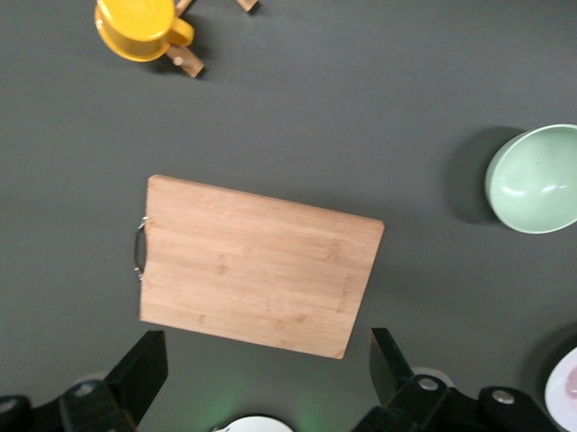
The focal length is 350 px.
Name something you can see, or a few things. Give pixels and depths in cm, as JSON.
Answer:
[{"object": "green bowl", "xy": [539, 178], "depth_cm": 46.2}]

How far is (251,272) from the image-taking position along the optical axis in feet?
1.697

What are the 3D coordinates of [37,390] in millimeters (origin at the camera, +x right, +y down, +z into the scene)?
(-460, 309, 628)

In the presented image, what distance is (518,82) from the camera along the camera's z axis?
43.2 cm

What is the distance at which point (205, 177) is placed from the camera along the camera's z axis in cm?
48.7

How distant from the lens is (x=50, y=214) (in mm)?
514

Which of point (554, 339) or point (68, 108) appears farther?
point (554, 339)

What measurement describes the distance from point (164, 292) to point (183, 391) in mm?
208

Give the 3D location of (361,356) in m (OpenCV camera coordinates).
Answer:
(0.115, 0.227, 0.575)

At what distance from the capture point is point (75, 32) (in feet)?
1.419

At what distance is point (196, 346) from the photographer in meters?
0.582

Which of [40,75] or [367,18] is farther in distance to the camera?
[40,75]

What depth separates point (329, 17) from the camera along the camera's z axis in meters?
0.417

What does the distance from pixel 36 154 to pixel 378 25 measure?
48.7 cm

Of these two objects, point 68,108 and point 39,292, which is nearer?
point 68,108

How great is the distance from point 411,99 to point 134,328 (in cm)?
54.8

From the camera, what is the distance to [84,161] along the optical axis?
486 mm

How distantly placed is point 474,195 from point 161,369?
464 millimetres
